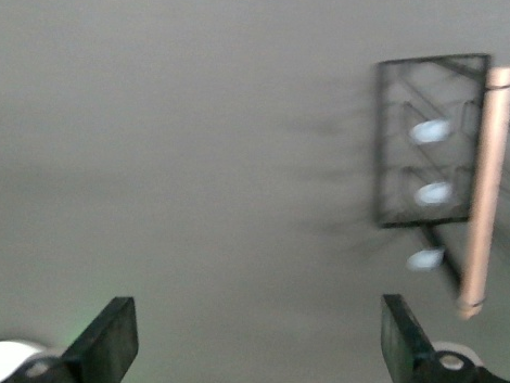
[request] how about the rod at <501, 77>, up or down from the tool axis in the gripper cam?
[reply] up
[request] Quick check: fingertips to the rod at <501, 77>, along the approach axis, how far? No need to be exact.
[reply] 17 cm
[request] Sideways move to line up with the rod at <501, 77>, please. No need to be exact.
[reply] 18 cm right
